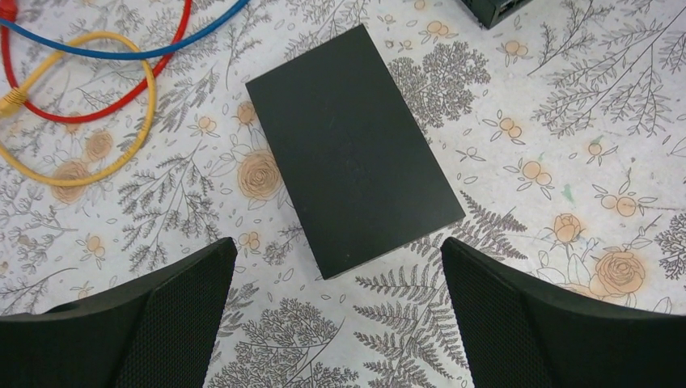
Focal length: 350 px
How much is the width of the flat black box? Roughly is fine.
~98mm
